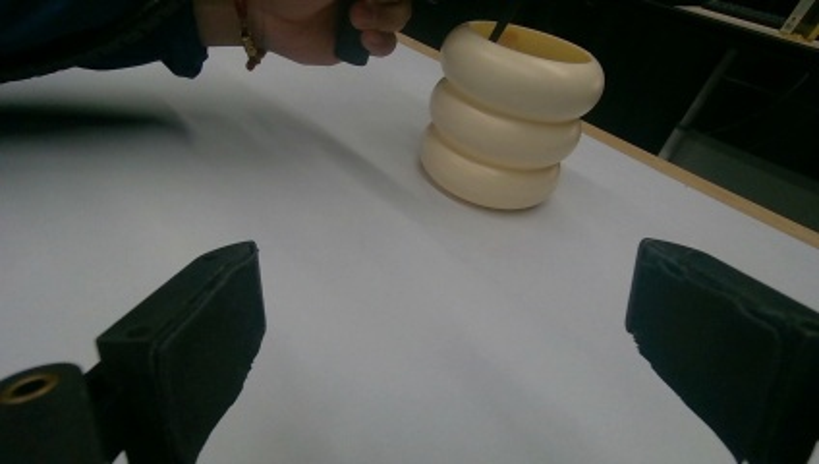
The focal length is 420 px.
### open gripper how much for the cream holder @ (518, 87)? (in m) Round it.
Roughly 0.09 m.

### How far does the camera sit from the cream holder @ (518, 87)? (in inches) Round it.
Roughly 9 in.

